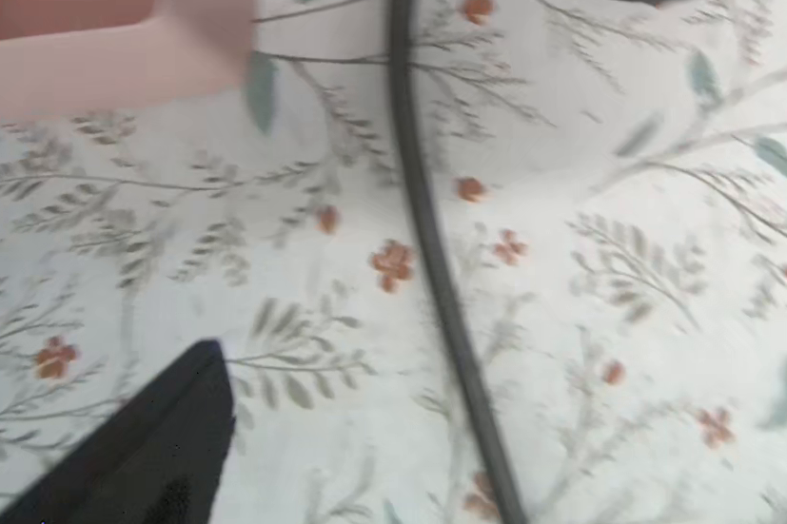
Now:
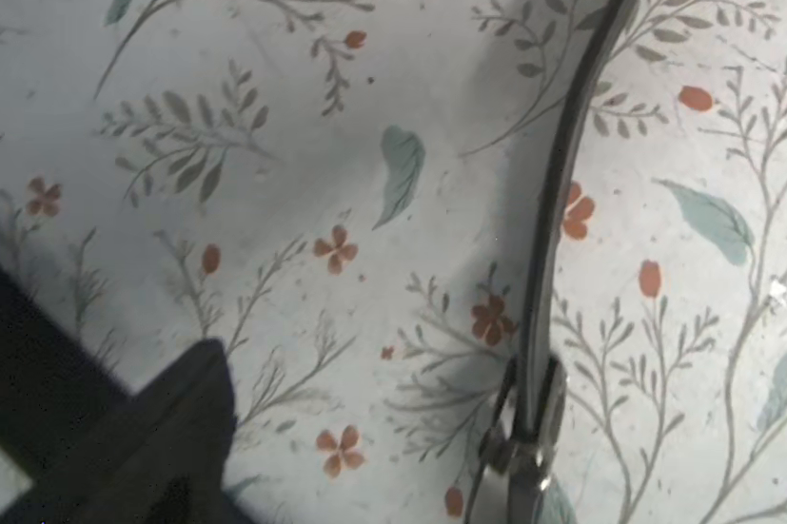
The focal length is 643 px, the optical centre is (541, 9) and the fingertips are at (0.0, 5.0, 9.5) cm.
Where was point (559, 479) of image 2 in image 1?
out of view
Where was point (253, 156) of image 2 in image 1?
[679, 313]
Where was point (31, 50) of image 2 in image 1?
[551, 140]
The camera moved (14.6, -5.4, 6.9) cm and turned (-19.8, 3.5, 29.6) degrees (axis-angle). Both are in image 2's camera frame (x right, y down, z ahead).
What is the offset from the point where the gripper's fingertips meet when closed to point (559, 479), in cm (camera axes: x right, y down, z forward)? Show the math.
Same point in image 1: out of view, so can't triangulate
Depth ≈ 18.2 cm
Right of the camera ≈ 0.5 cm
Down from the camera ≈ 12.5 cm
Offset = (right, down, depth) - fingertips = (0.5, 12.5, 18.2) - (0.0, 5.0, 9.5) = (0.5, 7.5, 8.7) cm
If I closed now, would that point be between the fingertips? no
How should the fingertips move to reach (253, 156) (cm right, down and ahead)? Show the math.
Same point in image 1: (679, 313)
Lens distortion: small
Corrected for the turn = (679, 313) rotated by (19.8, -3.5, -29.6) degrees = (698, -9)
Parallax in x = 698 - 253 = 445 px
Pixels from centre = 698 - 541 = 157 px
Depth = (focal length * move right - pixels from centre * move ahead) / parallax = (643 * 14.6 - 157 * 6.9) / 445 = (9387.8 - 1083.3) / 445 = 8304.5 / 445 = 18.7 cm
Right of the camera ≈ -8.4 cm
Down from the camera ≈ 4.0 cm
Offset = (right, down, depth) - fingertips = (-8.4, 4.0, 18.7) - (0.0, 5.0, 9.5) = (-8.4, -1.0, 9.2) cm
If I closed now, would that point be between the fingertips? no
